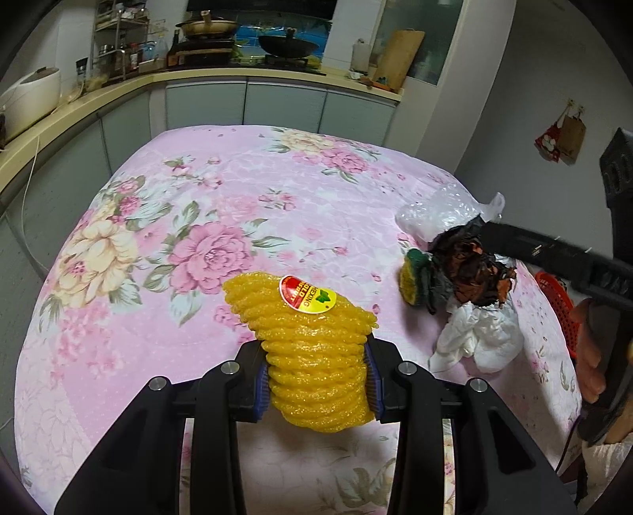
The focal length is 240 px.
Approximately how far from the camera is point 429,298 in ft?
0.521

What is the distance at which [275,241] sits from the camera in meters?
0.220

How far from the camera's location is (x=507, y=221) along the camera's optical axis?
1675 mm

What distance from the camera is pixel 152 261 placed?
17.4 centimetres

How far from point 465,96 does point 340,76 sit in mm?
730

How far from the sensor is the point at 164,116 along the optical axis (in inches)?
30.55

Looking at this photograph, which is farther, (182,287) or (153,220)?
(153,220)

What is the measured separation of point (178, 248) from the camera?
18.9 centimetres

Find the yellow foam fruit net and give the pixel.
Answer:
(304, 337)

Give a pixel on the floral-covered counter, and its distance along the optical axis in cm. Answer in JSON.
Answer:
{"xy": [237, 190], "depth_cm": 25.9}

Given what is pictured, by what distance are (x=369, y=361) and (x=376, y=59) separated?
1.728 meters

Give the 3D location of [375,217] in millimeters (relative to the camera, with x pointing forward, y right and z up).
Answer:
(283, 72, 55)

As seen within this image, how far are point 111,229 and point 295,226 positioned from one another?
7.70 inches

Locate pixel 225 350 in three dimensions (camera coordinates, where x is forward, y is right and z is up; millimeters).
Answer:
(144, -58, -57)

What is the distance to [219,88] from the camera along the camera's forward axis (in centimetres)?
77.1

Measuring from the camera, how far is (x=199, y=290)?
0.169 metres

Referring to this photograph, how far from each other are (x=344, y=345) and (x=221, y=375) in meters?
0.040

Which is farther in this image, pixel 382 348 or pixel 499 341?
pixel 499 341

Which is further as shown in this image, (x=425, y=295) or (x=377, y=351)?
(x=425, y=295)
